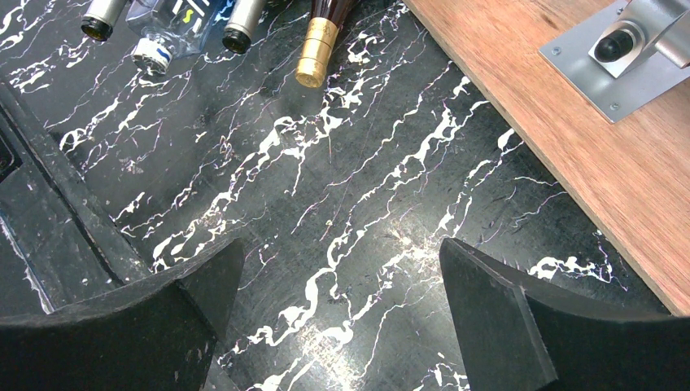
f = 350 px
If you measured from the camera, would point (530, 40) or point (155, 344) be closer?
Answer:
Point (155, 344)
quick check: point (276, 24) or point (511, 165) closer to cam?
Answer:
Point (511, 165)
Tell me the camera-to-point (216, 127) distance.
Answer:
397mm
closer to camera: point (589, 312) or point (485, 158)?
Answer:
Point (589, 312)
